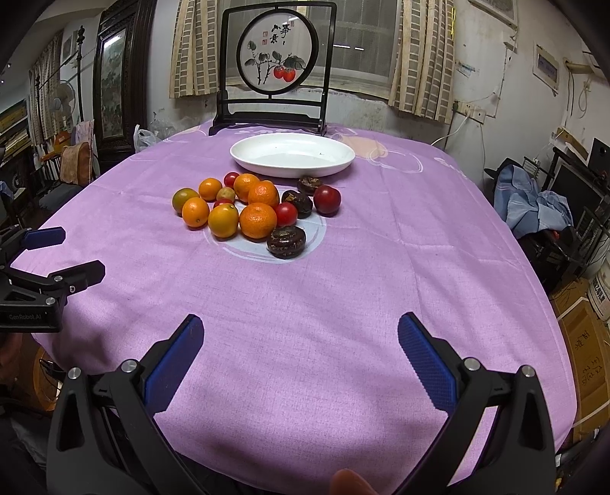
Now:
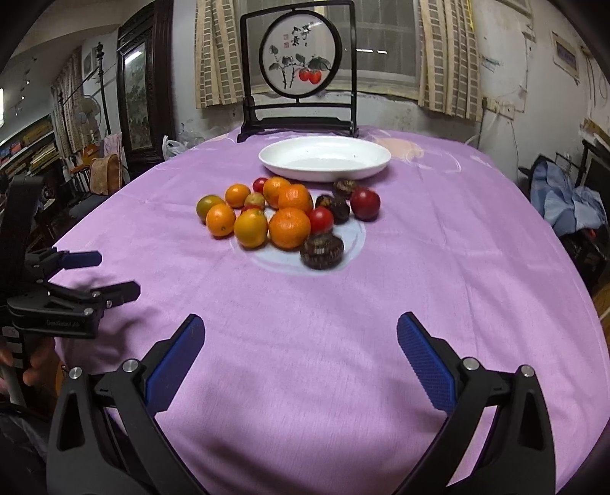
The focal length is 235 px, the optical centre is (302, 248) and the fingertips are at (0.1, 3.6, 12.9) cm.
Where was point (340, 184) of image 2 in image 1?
[305, 181]
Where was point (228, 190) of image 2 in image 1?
[202, 183]
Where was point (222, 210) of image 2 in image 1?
[197, 203]
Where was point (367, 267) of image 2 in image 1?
[326, 257]
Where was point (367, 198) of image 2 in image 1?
[329, 195]
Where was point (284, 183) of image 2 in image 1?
[254, 179]
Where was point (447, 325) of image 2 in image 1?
[396, 308]
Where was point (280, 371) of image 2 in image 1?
[252, 344]
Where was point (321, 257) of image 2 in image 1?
[286, 247]
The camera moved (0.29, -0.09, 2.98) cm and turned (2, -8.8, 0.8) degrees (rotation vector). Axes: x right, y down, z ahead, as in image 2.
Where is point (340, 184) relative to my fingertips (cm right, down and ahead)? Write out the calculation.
Same point in image 1: (305, 181)
Lens distortion: small
Corrected for the turn = (305, 181) rotated by (-2, 8.8, -0.8) degrees = (340, 189)
Parallax in y = 189 - 184 = 5 px, too small to triangulate
Depth by eye ≈ 32.9 cm
Right of the camera ≈ 5.6 cm
Down from the camera ≈ -9.3 cm
Offset = (right, down, depth) - fingertips = (5.6, -9.3, 32.9) - (0.1, 3.6, 12.9) = (5.5, -12.9, 20.0) cm
Would the fingertips close on that exact spot? no
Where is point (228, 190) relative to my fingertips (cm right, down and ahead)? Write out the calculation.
Same point in image 1: (202, 183)
Lens distortion: too large to triangulate
Depth by eye ≈ 31.7 cm
Right of the camera ≈ -10.4 cm
Down from the camera ≈ -8.4 cm
Offset = (right, down, depth) - fingertips = (-10.4, -8.4, 31.7) - (0.1, 3.6, 12.9) = (-10.5, -12.0, 18.8) cm
Would the fingertips close on that exact spot? no
